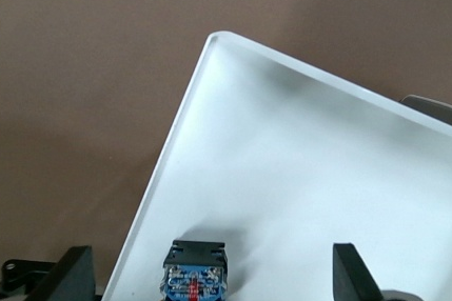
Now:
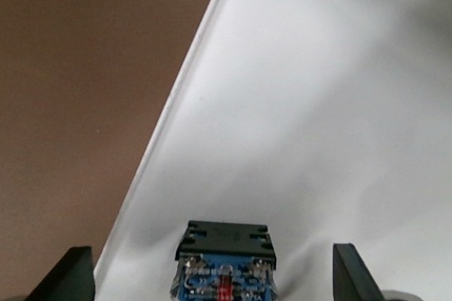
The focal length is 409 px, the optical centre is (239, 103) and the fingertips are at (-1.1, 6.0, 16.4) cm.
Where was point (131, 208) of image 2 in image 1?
[135, 232]
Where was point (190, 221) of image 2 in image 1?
[174, 240]
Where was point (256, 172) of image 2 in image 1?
[218, 208]
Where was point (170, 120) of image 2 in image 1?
[158, 178]
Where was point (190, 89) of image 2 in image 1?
[170, 157]
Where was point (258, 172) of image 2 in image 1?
[219, 208]
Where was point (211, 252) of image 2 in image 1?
[184, 264]
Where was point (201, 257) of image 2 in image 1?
[178, 267]
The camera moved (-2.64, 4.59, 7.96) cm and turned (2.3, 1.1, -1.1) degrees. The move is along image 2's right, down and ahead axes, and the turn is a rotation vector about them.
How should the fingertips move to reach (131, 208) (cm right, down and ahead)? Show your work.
Match in image 1: (135, 232)
Lens distortion: small
With the camera's turn undone = (135, 232) rotated by (-2.3, -1.1, 1.1) degrees = (122, 249)
Parallax in y = 249 - 208 = 41 px
Pixels from centre = 249 - 103 = 146 px
Depth = (focal length · move down - pixels from centre · move ahead) / parallax = (409 · 4.59 - 146 · 7.96) / 41 = (1877.31 - 1162.16) / 41 = 715.15 / 41 = 17.4 cm
Right of the camera = (x - centre x) · depth / focal length = (131 - 239) · 17.4 / 409 = -4.6 cm
Down from the camera = (y - centre y) · depth / focal length = (208 - 103) · 17.4 / 409 = 4.5 cm
Offset = (right, down, depth) - fingertips = (-4.6, 4.5, 17.4) - (-1.1, 6.0, 16.4) = (-3.5, -1.5, 1.0) cm
Between the fingers? maybe
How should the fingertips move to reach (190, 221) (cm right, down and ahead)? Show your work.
Match in image 1: (174, 240)
Lens distortion: small
With the camera's turn undone = (174, 240) rotated by (-2.3, -1.1, 1.1) degrees = (162, 258)
Parallax in y = 258 - 221 = 37 px
Pixels from centre = 258 - 103 = 155 px
Depth = (focal length · move down - pixels from centre · move ahead) / parallax = (409 · 4.59 - 155 · 7.96) / 37 = (1877.31 - 1233.8) / 37 = 643.51 / 37 = 17.4 cm
Right of the camera = (x - centre x) · depth / focal length = (190 - 239) · 17.4 / 409 = -2.1 cm
Down from the camera = (y - centre y) · depth / focal length = (221 - 103) · 17.4 / 409 = 5.0 cm
Offset = (right, down, depth) - fingertips = (-2.1, 5.0, 17.4) - (-1.1, 6.0, 16.4) = (-1.0, -1.0, 1.0) cm
Between the fingers? maybe
